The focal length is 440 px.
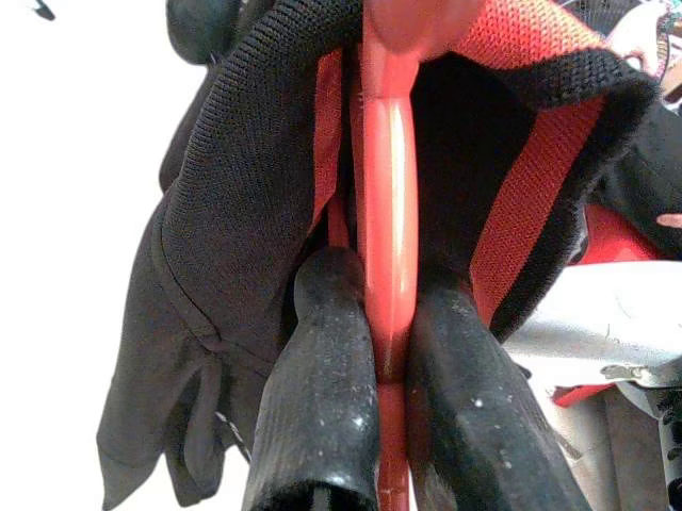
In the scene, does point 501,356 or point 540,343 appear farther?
point 540,343

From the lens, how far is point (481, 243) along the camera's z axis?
0.094 metres

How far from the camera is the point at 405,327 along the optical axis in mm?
72

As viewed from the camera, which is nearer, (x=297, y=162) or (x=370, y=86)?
(x=370, y=86)

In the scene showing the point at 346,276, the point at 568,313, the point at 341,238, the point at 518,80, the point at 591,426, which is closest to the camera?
the point at 518,80

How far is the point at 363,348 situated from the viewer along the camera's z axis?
0.215 feet

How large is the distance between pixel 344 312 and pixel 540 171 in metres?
0.043

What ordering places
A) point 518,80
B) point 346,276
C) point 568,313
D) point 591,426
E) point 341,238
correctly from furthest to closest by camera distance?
point 591,426, point 568,313, point 341,238, point 346,276, point 518,80

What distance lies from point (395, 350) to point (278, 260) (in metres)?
0.052

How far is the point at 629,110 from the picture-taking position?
6.3 centimetres

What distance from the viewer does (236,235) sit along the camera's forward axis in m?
0.111

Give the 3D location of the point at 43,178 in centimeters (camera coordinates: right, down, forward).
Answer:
(-59.0, -15.2, 85.2)

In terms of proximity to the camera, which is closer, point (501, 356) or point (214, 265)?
point (501, 356)

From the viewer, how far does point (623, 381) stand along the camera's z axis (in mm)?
335

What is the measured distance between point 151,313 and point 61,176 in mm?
881

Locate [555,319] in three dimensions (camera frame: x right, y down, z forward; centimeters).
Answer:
(15.4, 4.7, 30.8)

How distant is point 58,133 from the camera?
35.55 inches

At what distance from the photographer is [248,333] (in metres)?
0.154

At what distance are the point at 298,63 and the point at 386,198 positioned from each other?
2.9cm

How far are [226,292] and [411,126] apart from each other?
84mm

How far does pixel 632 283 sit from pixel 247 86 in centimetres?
32.6

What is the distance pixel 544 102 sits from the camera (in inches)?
2.48

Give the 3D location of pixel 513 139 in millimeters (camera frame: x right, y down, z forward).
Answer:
(32, -21, 80)
